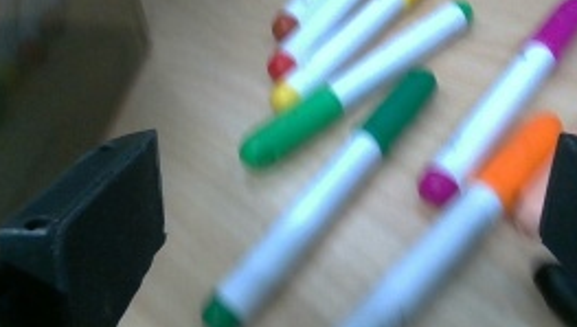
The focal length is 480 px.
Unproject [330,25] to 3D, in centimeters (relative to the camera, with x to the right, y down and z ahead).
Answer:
(2.1, -6.8, 23.1)

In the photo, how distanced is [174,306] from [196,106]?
0.095 metres

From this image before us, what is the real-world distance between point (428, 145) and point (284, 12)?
0.100 meters

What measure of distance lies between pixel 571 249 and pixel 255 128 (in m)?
0.152

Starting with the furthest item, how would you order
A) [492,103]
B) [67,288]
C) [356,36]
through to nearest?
[356,36] > [492,103] > [67,288]

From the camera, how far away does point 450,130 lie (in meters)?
0.201

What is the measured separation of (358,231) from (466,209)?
0.040m

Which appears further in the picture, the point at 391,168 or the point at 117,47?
the point at 117,47

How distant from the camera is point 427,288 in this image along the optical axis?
155mm

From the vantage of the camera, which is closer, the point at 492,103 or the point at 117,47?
the point at 492,103

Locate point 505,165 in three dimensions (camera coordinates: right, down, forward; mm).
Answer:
(79, 1, 171)

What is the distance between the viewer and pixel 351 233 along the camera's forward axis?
181 millimetres

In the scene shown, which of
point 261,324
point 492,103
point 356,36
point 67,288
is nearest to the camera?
point 67,288

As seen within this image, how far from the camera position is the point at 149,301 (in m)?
0.176

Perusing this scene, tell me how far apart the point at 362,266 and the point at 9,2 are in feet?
0.501

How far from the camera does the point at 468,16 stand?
224 mm

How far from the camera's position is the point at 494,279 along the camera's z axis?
0.164 metres

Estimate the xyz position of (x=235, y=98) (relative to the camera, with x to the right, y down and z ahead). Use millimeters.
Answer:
(-25, -32, 227)

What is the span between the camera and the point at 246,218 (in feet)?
0.624

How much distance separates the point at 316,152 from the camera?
8.00 inches

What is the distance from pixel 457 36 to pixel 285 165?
0.111m

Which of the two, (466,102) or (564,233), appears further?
(466,102)

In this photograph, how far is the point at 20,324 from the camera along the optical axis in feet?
0.212
